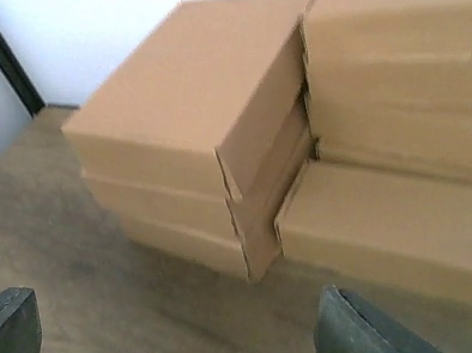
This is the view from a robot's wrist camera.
Q: If you swept your gaze across the photo from one side edge to the other, which edge, right or left, should you start from to reach the doubled cardboard seen at (434, 84) as early as possible?
A: right
Q: If the doubled cardboard seen at (434, 84) were pushed sideways toward the image's nearest edge, would it go left or right?
A: right
